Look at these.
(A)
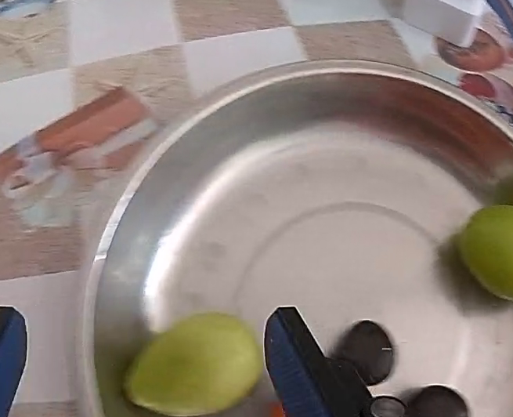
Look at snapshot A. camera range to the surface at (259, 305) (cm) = 20.8
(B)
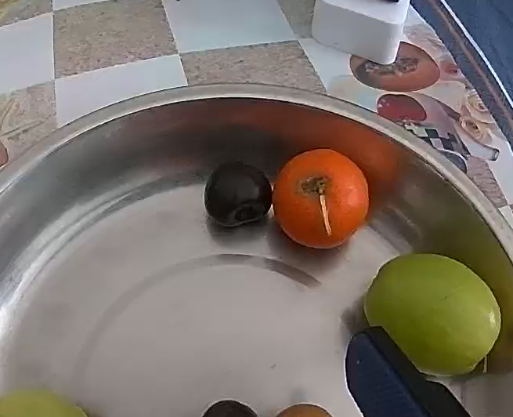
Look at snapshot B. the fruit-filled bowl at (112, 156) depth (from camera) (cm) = 18.2
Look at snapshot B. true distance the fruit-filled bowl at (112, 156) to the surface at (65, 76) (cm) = 7.6
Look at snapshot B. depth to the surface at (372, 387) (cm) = 10.2
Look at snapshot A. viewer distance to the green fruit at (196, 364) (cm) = 16.6
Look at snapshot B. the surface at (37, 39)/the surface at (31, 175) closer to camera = surface at (31, 175)
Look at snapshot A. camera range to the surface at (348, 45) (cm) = 26.5
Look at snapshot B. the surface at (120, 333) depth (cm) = 17.0
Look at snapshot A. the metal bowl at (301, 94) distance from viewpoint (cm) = 22.1
